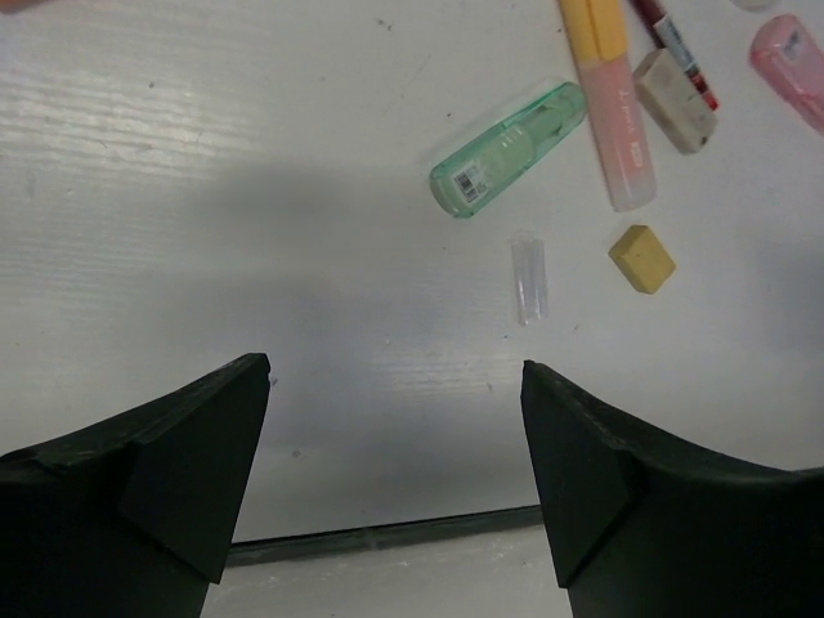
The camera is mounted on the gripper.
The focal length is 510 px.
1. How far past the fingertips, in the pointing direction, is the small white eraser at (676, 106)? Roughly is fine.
About 16 cm
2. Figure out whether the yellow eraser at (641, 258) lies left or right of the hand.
Right
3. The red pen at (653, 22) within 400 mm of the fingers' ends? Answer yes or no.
Yes
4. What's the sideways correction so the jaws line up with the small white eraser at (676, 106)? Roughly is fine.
Right by 14 cm
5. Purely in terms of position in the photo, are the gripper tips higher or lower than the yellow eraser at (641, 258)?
Lower
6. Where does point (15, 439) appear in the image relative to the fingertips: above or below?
Below
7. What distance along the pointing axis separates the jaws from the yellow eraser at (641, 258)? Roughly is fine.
About 11 cm
